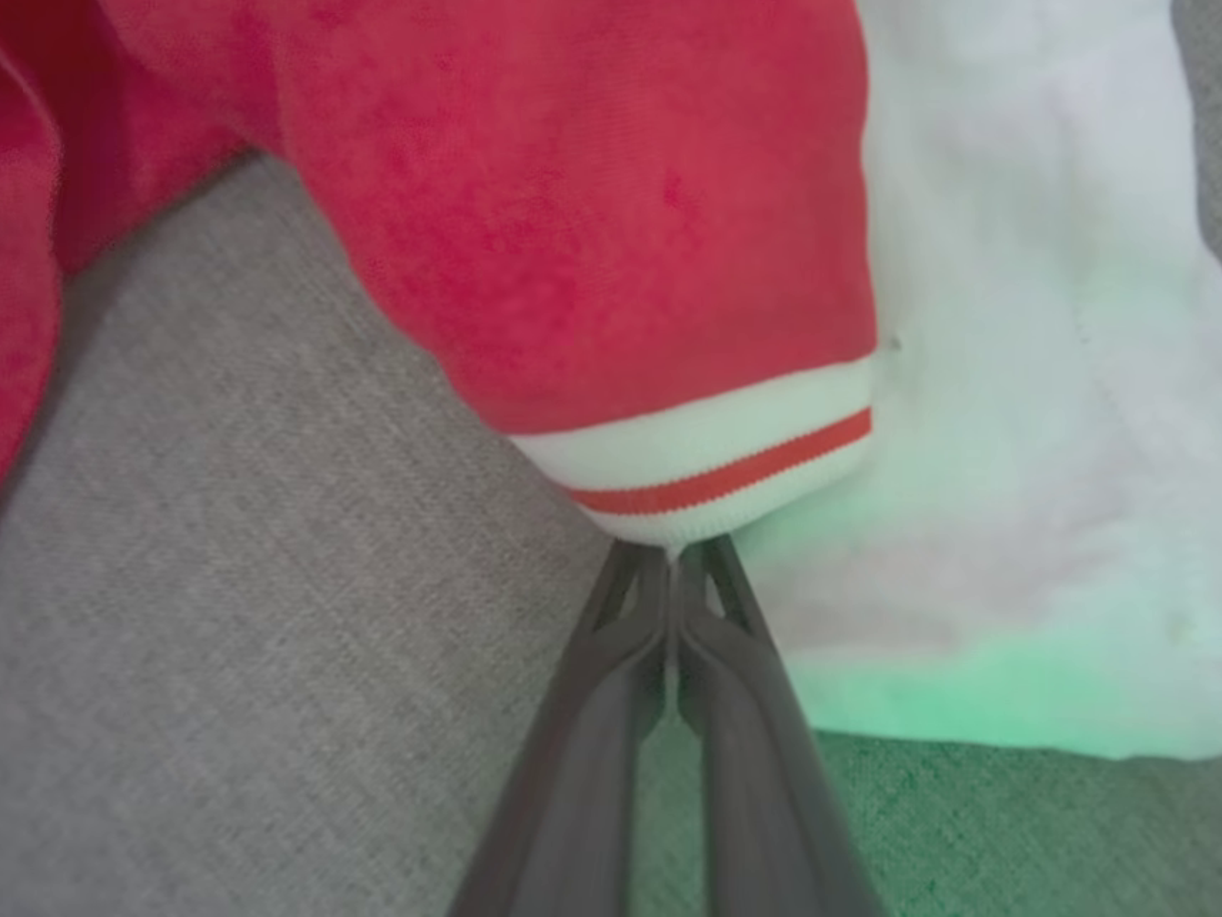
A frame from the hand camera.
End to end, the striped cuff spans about 41 millimetres.
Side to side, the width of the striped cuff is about 17 millimetres.
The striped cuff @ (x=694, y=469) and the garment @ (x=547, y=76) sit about 46 millimetres from each other.
